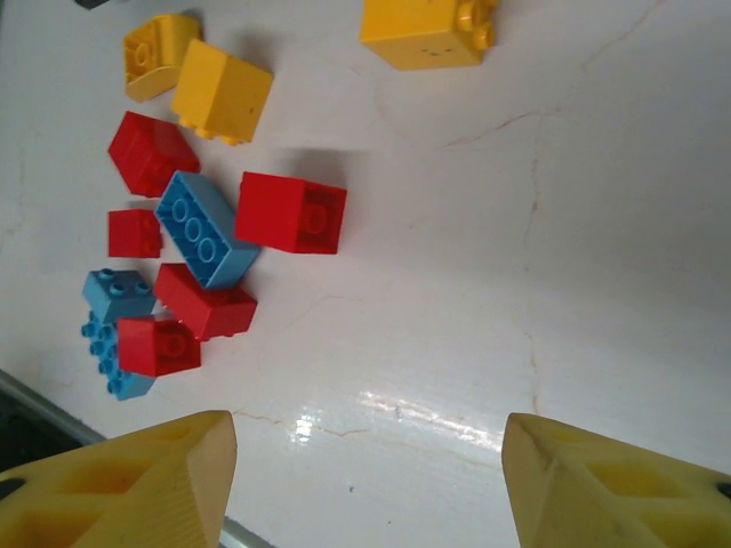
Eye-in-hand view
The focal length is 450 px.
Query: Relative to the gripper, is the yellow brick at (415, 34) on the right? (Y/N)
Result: Y
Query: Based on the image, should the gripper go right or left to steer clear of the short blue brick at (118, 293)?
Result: Right
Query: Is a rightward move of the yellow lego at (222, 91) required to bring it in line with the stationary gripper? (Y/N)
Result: Y
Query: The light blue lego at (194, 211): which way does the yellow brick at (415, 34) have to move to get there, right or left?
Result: Left
